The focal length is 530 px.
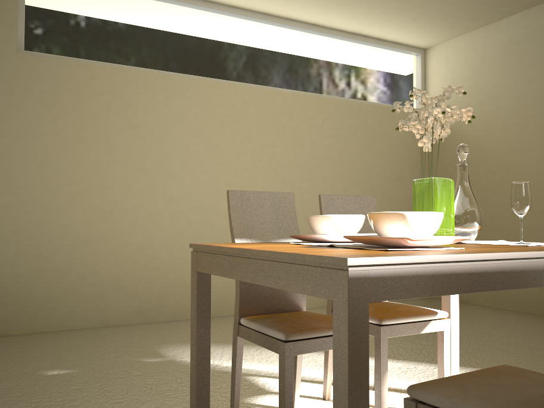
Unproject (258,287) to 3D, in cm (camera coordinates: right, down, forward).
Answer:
(-6, 36, 228)

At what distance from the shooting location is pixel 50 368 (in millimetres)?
3156

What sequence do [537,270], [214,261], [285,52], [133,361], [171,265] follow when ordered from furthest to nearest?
[285,52] → [171,265] → [133,361] → [214,261] → [537,270]

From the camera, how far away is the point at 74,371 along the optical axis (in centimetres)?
309

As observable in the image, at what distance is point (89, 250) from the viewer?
14.3ft

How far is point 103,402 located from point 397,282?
74.3 inches

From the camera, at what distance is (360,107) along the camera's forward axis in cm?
579

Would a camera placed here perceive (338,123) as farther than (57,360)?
Yes

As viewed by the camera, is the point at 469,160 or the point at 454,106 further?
the point at 469,160

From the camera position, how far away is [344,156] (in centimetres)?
567

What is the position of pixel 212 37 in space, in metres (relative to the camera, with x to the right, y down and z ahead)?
(-0.57, -1.60, 5.09)

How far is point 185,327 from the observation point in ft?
14.5

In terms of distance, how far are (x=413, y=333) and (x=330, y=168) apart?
3421 millimetres

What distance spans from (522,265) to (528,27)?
459 centimetres

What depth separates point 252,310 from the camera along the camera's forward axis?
2.27 m

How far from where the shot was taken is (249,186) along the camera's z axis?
5.11 meters

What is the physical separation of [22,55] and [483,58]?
451 cm

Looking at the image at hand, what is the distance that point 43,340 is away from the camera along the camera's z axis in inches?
153

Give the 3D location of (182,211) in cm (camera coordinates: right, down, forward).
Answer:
(-81, 6, 477)

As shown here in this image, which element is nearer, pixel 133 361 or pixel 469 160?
pixel 133 361

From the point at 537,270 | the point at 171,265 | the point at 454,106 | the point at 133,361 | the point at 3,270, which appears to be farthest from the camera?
the point at 171,265

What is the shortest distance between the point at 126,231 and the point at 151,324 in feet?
2.73

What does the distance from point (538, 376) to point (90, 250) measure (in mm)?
3735
